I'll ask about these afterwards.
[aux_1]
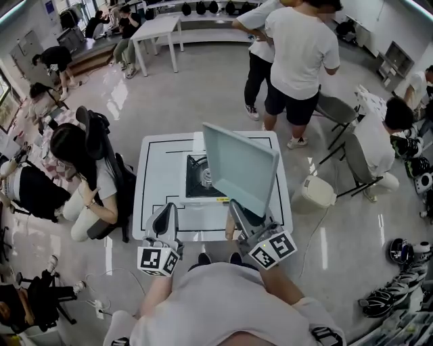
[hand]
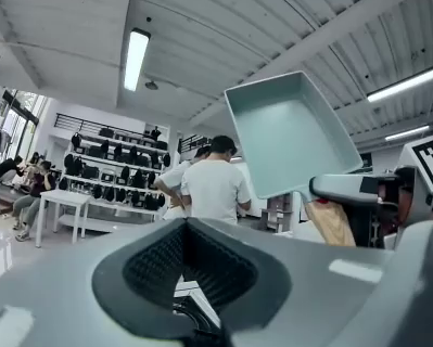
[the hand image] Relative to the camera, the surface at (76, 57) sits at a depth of 1.51 metres.
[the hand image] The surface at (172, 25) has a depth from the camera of 1.30 metres.
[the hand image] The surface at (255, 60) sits 1.88 metres from the camera.
